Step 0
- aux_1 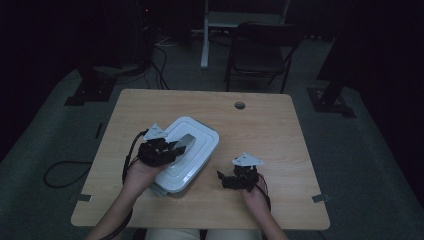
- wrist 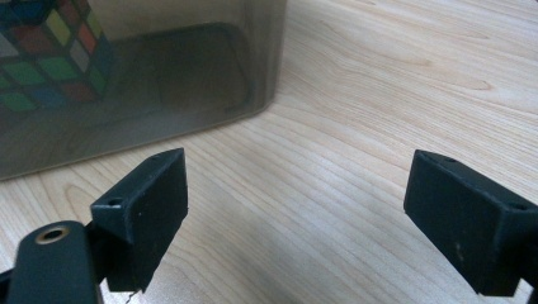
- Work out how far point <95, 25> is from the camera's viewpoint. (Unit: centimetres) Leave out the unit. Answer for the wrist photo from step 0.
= 18.2
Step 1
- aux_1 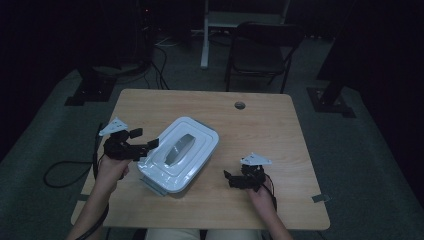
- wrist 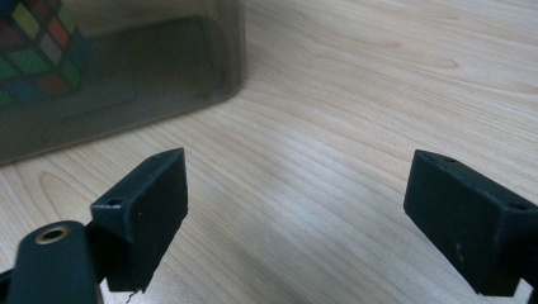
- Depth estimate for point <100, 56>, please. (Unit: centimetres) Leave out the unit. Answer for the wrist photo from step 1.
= 20.6
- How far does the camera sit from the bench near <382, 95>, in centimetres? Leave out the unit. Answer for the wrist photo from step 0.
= 18.6
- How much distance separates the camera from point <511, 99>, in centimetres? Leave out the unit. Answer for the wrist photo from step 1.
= 17.1
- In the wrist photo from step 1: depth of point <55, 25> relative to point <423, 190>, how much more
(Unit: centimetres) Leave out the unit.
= 8.8
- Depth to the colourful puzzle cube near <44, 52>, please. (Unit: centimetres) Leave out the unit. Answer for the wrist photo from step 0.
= 14.8
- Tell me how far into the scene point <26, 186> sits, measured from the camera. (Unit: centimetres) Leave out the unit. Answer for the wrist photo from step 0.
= 14.9
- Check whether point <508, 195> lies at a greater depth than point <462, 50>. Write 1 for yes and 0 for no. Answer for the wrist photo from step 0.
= 0
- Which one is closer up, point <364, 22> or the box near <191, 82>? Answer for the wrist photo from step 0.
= box near <191, 82>
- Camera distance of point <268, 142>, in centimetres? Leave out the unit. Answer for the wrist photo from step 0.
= 16.4
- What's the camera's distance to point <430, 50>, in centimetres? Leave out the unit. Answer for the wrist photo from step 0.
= 21.5
